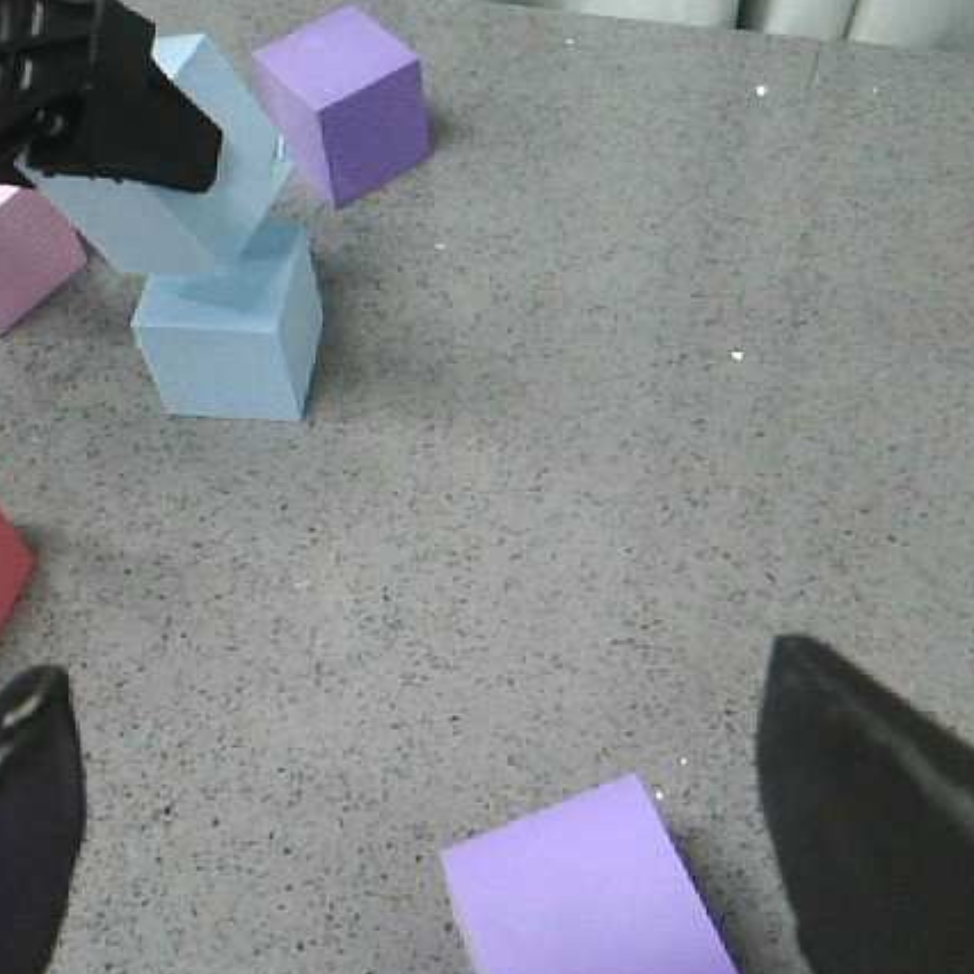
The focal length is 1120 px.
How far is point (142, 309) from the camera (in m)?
0.446
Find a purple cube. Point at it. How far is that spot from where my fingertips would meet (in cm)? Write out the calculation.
Where the fingertips would meet: at (438, 737), depth ~ 11.7 cm
Purple cube: at (341, 94), depth ~ 52.2 cm
Ahead = object depth - fingertip depth = 52.2 - 11.7 = 40.5 cm
Right of the fingertips ~ -3.4 cm
Down from the fingertips ~ -18.6 cm
Straight-line distance = sqrt(ahead**2 + right**2 + down**2) = sqrt(40.5**2 + (-3.4)**2 + (-18.6)**2) = 44.7 cm
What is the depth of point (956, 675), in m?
0.394
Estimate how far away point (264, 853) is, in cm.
37.6
